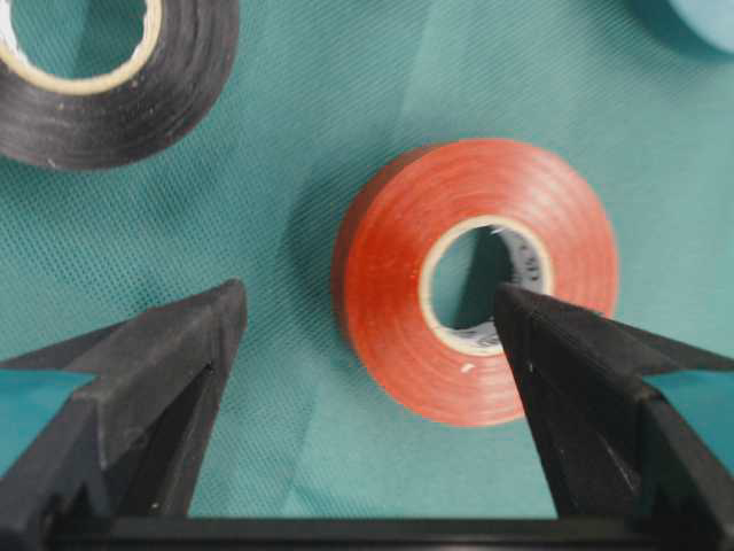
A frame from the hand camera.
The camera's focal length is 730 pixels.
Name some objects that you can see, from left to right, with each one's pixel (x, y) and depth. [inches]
black tape roll: [182, 63], 6.3 in
red tape roll: [557, 235], 7.4 in

